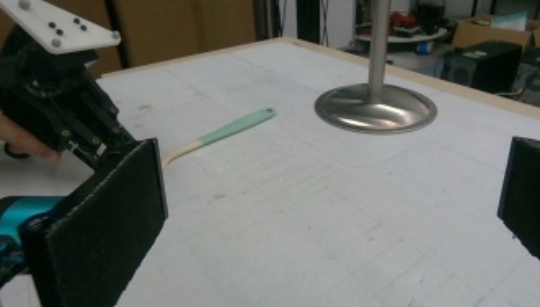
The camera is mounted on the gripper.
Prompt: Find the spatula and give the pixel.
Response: column 229, row 128

